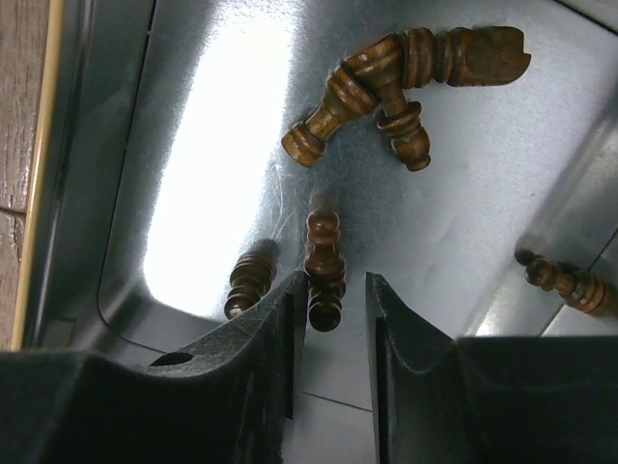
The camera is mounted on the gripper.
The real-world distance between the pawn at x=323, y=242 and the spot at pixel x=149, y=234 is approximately 7 centimetres.
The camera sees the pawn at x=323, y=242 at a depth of 15 centimetres.
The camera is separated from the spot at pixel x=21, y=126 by 13 centimetres.
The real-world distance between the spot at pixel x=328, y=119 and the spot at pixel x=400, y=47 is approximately 3 centimetres.
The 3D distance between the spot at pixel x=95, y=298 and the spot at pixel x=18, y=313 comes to 6 centimetres.
